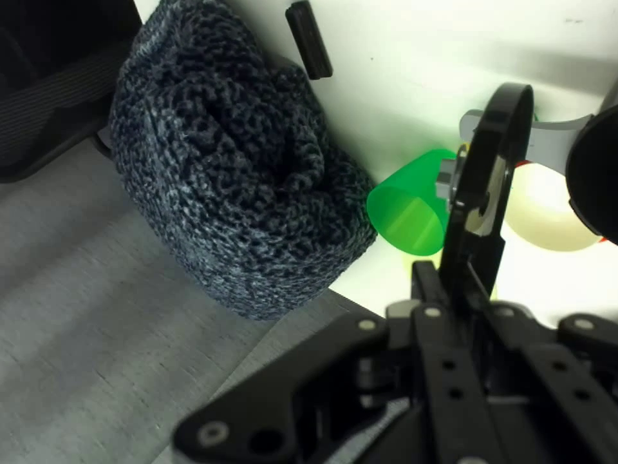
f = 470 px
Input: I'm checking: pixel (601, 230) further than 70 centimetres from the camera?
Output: no
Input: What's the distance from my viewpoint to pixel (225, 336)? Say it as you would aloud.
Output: one hundred five centimetres
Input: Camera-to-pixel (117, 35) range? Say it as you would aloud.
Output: one hundred fifty-four centimetres
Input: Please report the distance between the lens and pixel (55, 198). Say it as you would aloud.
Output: one hundred thirty-eight centimetres
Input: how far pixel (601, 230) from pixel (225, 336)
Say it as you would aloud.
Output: eighty-eight centimetres
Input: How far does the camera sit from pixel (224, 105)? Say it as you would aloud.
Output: forty centimetres
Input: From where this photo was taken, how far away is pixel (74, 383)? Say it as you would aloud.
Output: one hundred four centimetres
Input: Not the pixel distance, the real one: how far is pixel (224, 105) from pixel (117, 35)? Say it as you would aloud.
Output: one hundred thirty-five centimetres
